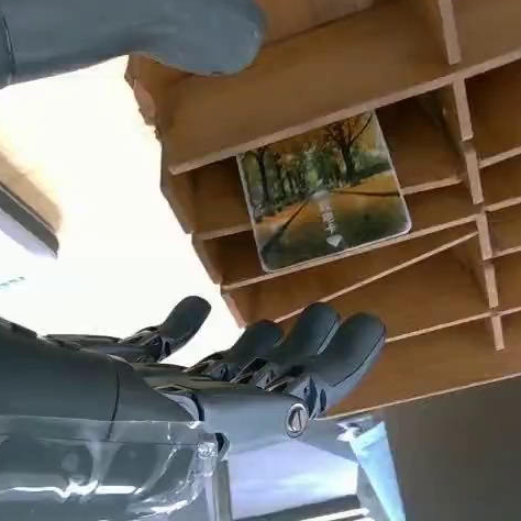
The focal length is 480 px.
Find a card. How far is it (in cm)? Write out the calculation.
Pixel: (324, 199)
Edges: (250, 214), (393, 170)
Apparent size = sqrt((393 - 250)^2 + (214 - 170)^2) = 150 px
Actual size ≈ 5.3 cm
Distance from the camera = focal length * actual size / apparent size = 480 * 5.3 / 150 = 17.0 cm
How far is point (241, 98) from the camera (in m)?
0.172
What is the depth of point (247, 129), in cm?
16.3
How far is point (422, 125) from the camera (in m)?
0.187
